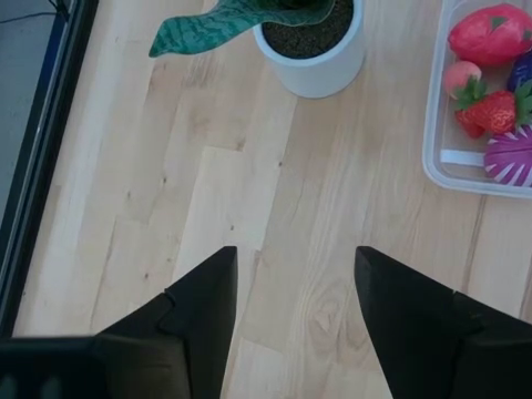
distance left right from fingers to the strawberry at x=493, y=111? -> right by 16.6 cm
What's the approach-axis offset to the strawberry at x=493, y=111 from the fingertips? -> roughly 18.9 cm
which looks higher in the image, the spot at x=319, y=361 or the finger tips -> the finger tips
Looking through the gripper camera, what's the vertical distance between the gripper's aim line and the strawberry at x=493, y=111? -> up by 2.8 cm
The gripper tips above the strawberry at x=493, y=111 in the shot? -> no
